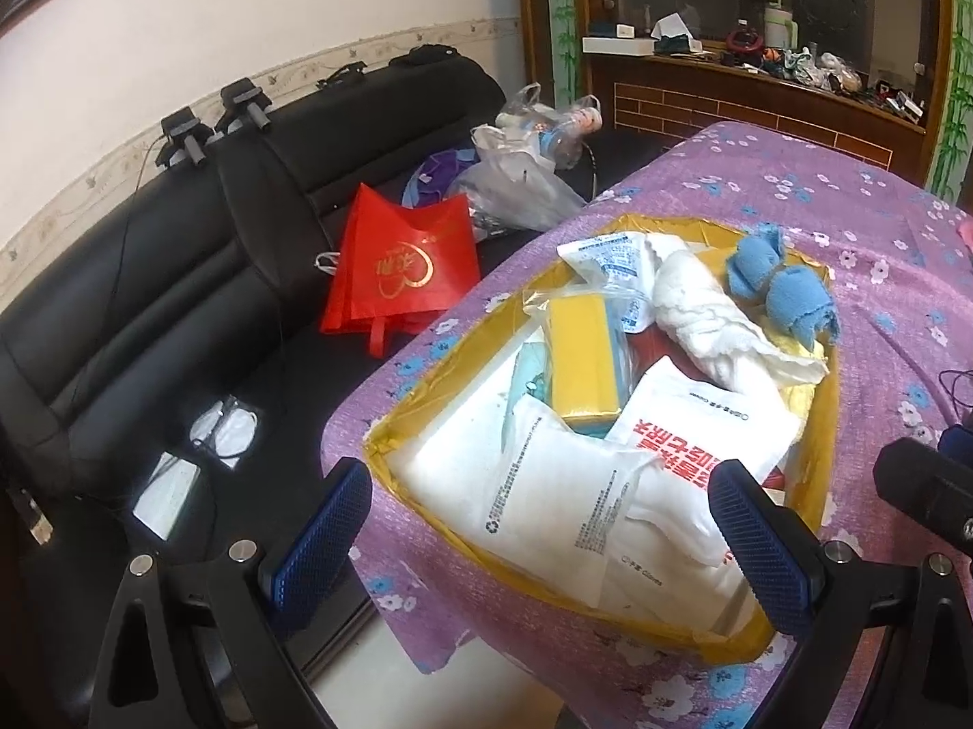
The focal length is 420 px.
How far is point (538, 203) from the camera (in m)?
1.013
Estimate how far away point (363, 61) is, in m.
1.071
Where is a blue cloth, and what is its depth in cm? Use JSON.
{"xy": [798, 302], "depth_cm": 19.7}
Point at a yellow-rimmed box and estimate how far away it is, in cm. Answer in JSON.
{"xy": [810, 477], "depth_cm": 15.2}
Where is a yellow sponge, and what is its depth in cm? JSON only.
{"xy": [586, 366], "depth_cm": 21.1}
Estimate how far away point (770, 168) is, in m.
0.535
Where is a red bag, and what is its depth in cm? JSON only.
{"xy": [407, 265], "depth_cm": 72.8}
